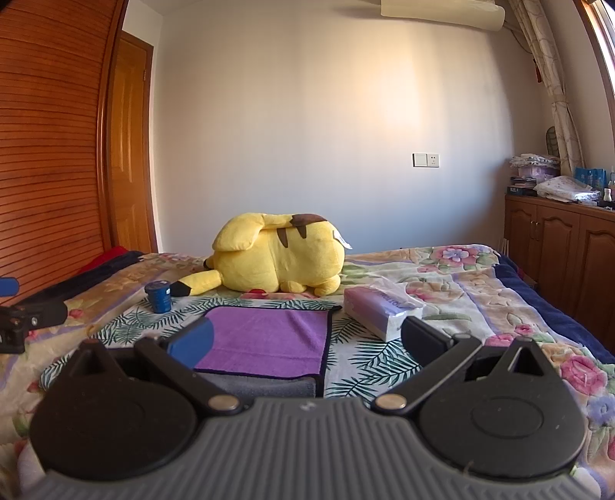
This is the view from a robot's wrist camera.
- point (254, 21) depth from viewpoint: 1.52 m
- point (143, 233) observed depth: 1.82 m
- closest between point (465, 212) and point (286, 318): Point (286, 318)
